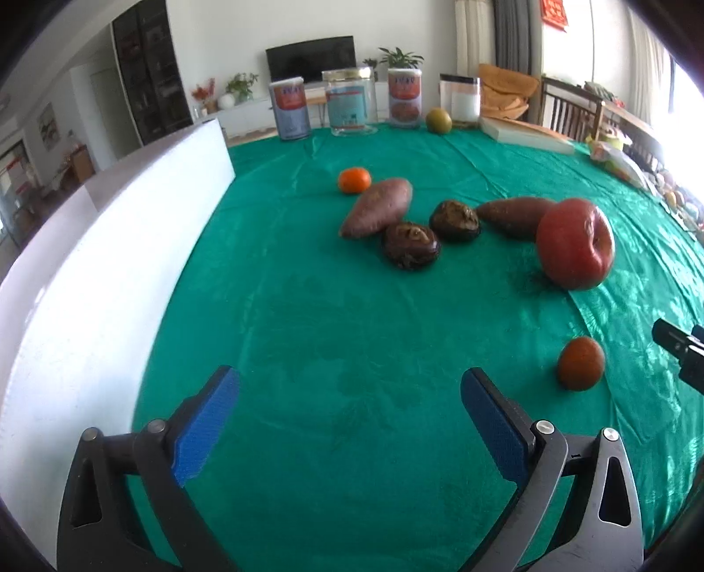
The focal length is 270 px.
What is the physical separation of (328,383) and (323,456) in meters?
0.040

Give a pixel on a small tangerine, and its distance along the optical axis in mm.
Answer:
(353, 180), 257 mm

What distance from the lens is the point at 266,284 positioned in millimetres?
196

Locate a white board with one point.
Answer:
(110, 263)

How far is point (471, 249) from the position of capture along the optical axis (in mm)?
202

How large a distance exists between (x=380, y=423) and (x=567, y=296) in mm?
168

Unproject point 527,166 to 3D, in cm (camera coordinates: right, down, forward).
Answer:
(27.3, -18.8, 31.6)

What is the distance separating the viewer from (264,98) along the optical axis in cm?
212.2

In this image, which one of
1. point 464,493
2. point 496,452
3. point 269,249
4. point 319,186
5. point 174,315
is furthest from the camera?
point 319,186

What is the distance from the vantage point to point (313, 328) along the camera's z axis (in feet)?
0.547

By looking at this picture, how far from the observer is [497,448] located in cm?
7.0

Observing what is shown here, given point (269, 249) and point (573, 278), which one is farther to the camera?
point (269, 249)

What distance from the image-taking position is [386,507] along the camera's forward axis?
0.310ft

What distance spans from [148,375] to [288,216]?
0.192 metres

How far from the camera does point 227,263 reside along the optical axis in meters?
0.219

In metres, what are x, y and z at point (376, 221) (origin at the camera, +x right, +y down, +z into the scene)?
(0.021, -0.051, 0.195)

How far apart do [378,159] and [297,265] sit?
0.721 feet

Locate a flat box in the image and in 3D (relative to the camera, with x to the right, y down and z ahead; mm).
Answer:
(524, 132), at (338, -305, 374)

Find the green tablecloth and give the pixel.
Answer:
[352, 335]

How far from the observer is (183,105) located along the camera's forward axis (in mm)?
2000

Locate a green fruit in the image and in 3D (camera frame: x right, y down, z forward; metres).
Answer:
(439, 119), at (0.159, -0.301, 0.389)

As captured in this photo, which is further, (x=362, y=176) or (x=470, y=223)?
(x=362, y=176)

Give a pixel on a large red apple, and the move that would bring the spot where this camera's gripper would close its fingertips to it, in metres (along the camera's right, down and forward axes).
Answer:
[574, 243], offset (0.146, -0.065, -0.002)
